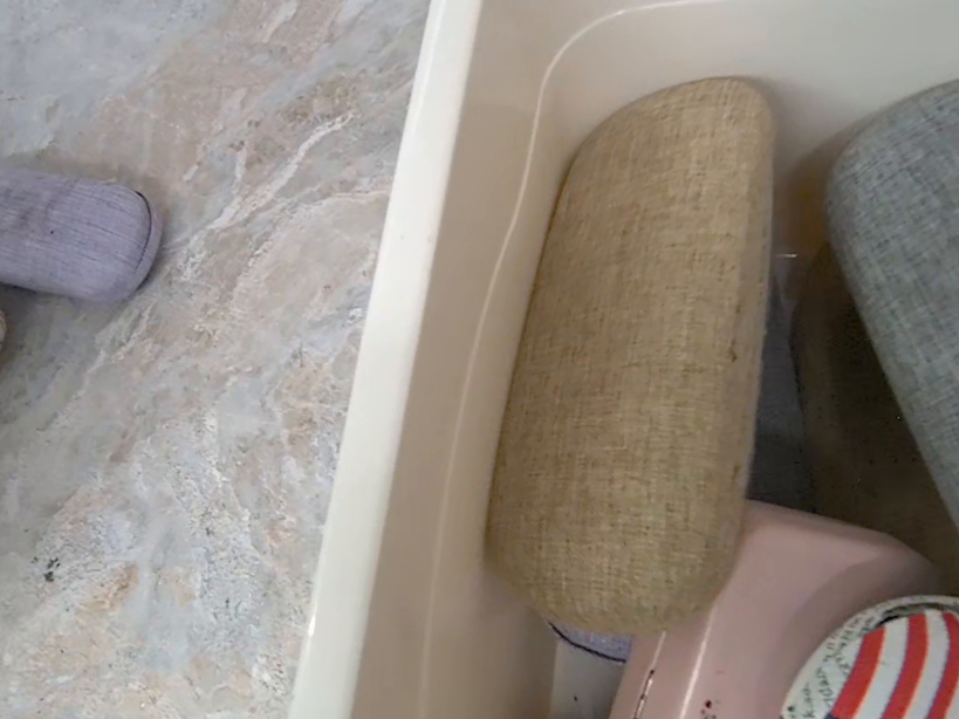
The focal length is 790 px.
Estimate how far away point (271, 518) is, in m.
0.362
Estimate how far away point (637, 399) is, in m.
0.190
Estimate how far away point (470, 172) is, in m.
0.184
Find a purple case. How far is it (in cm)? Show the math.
Location: (41, 241)
Opposite edges: (30, 291), (56, 171)
Apparent span = sqrt((56 - 30)**2 + (291 - 171)**2) = 123 px
Actual span ~ 6.3 cm
Depth = focal length * actual span / apparent span = 790 * 6.3 / 123 = 40.5 cm
